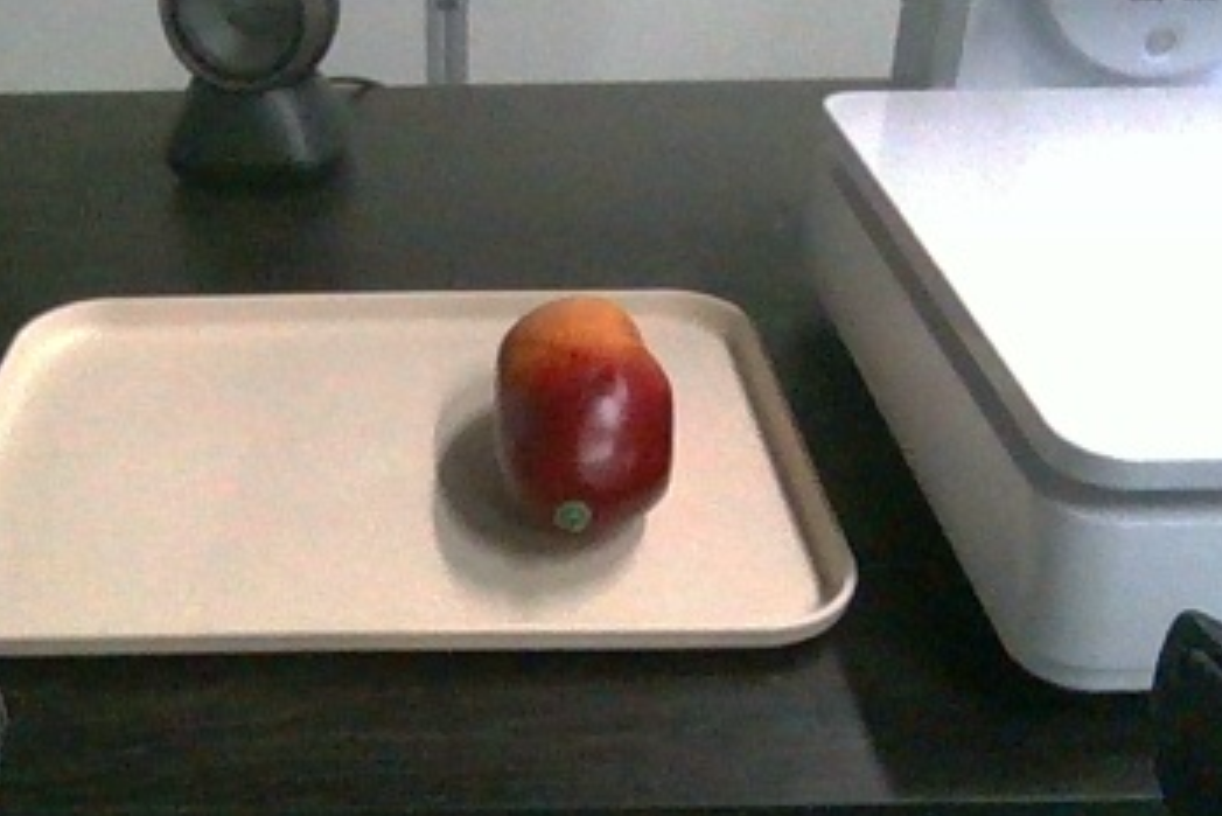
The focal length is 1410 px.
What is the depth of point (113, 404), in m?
0.548
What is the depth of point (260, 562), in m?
0.459
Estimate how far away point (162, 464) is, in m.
0.512
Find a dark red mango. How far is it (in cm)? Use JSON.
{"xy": [579, 411], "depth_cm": 44.1}
